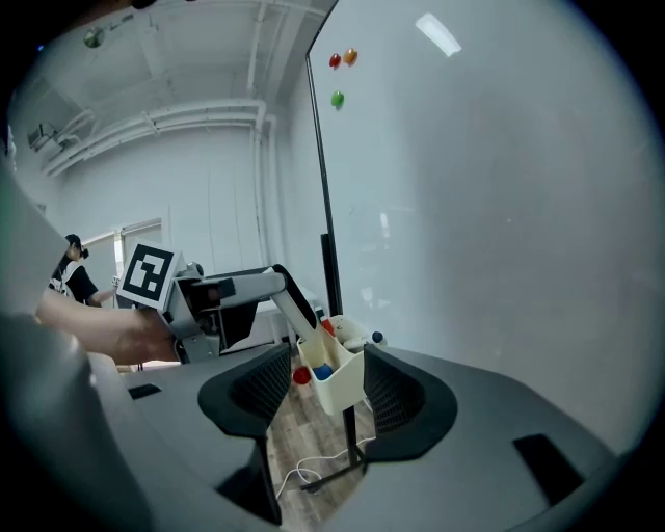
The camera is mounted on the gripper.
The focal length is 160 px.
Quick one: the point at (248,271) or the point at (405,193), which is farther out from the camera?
the point at (248,271)
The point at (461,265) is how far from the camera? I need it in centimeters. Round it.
10 centimeters
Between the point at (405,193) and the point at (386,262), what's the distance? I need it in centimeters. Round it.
8 centimeters
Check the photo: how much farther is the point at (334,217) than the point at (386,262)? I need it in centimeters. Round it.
10 centimeters
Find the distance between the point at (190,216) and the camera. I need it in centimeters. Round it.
136 centimeters
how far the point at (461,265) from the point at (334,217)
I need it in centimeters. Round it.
22 centimeters
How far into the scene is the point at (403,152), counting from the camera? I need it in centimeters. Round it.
13 centimeters
